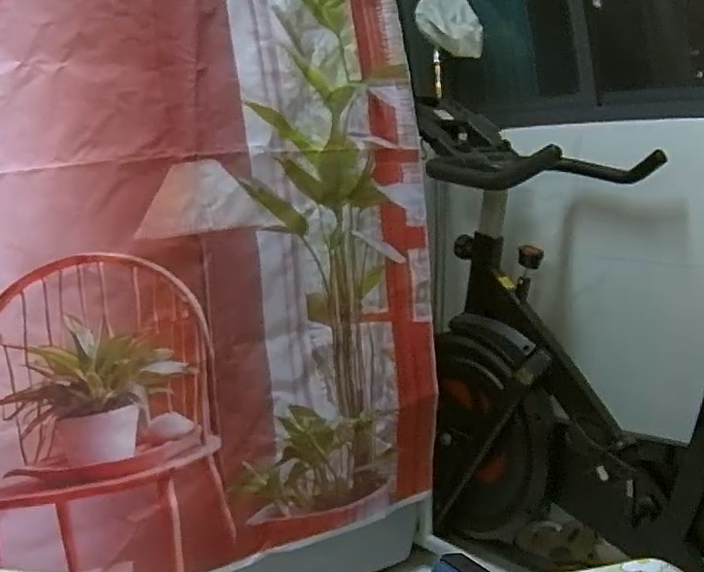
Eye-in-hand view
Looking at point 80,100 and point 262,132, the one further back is point 262,132.
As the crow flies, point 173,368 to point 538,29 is 1.28 metres.
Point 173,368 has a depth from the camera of 1.15 metres.
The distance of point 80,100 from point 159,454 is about 0.59 metres.
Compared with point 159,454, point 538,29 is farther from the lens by 0.62 metres.
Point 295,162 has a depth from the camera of 1.28 metres.
